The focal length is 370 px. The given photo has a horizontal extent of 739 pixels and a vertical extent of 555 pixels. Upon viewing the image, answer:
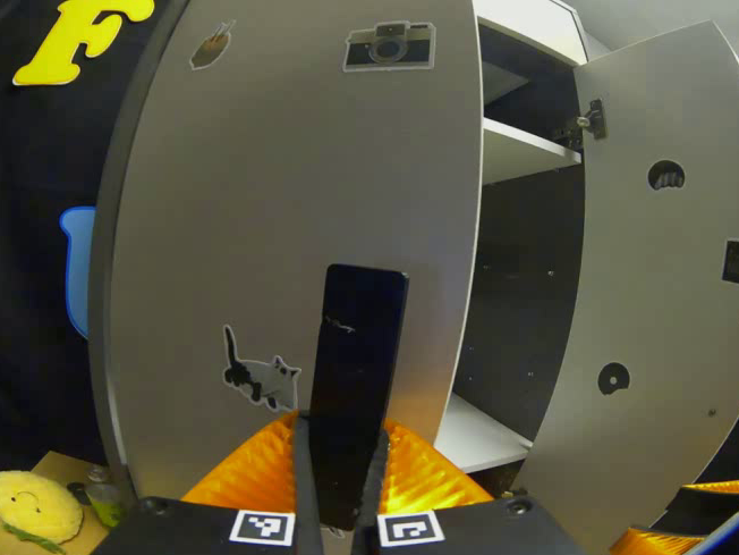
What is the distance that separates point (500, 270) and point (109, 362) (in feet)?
1.823

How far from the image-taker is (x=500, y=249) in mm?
578

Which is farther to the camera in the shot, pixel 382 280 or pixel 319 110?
pixel 319 110

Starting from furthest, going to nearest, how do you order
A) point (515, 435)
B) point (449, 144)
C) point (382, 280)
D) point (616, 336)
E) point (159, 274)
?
point (515, 435)
point (616, 336)
point (159, 274)
point (449, 144)
point (382, 280)

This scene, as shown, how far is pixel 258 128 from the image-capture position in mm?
177

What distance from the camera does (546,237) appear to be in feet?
1.540

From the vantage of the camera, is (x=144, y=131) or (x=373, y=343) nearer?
(x=373, y=343)

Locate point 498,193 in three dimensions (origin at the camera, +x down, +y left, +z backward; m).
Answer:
(-0.161, -0.227, -0.589)

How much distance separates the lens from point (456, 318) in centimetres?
14.8

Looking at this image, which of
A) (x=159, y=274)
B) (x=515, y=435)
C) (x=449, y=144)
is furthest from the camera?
(x=515, y=435)

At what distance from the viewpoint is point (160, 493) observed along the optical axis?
0.788ft

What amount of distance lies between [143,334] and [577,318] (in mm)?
449

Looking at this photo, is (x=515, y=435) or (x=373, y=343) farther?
(x=515, y=435)

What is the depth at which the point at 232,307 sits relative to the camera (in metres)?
0.188

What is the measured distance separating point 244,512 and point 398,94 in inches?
7.32

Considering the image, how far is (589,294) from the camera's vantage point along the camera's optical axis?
0.376 meters

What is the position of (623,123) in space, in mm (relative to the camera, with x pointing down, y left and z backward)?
(-193, -306, -311)

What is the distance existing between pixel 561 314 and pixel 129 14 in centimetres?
104.3

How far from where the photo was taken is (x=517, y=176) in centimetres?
53.1

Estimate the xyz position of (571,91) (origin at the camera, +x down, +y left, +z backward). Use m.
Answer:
(-0.281, -0.291, -0.384)

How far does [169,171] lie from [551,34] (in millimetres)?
509

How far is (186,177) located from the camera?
0.199 m

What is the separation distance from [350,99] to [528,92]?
0.480 m
